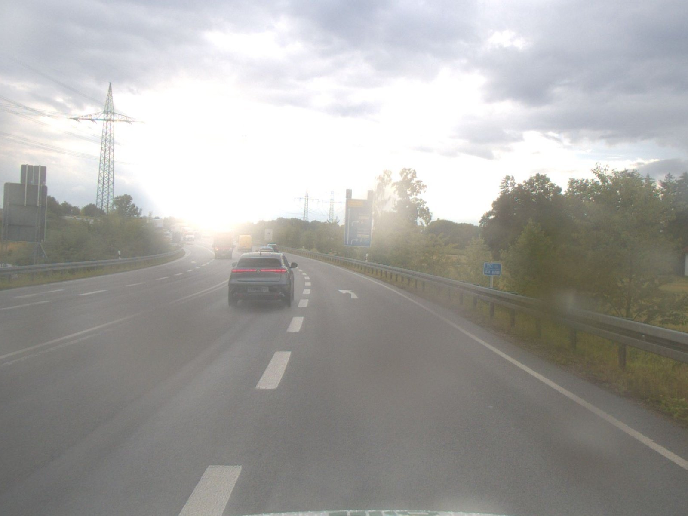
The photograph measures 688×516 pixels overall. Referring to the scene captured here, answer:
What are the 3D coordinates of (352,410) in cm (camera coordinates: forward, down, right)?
(688, 144, 9)

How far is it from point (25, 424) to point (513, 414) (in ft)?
14.9

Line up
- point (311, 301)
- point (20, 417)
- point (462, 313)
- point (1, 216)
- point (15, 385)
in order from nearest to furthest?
1. point (20, 417)
2. point (15, 385)
3. point (462, 313)
4. point (311, 301)
5. point (1, 216)

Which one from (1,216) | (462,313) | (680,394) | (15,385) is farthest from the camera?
(1,216)

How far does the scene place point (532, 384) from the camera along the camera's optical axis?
8.38m

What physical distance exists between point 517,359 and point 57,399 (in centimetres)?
632

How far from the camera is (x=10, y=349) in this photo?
11.3 m

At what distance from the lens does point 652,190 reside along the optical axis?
82.4ft

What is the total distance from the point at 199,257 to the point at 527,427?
13.2m

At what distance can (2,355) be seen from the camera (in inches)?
410

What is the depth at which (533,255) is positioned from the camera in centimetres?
3449

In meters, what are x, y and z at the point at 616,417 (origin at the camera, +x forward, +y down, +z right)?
(6.63, 1.45, 2.60)

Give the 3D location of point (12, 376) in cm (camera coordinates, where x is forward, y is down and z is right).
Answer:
(888, 144, -423)

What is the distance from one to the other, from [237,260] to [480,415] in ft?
40.7

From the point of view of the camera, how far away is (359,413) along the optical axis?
681cm

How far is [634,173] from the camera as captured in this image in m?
24.9

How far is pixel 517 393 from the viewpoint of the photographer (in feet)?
25.4

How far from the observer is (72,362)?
10.2m

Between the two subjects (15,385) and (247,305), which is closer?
(15,385)

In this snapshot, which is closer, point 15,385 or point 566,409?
point 566,409

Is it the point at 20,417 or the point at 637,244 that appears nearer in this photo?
the point at 20,417

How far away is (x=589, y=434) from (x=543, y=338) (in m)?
7.57

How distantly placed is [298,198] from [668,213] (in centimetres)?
4812
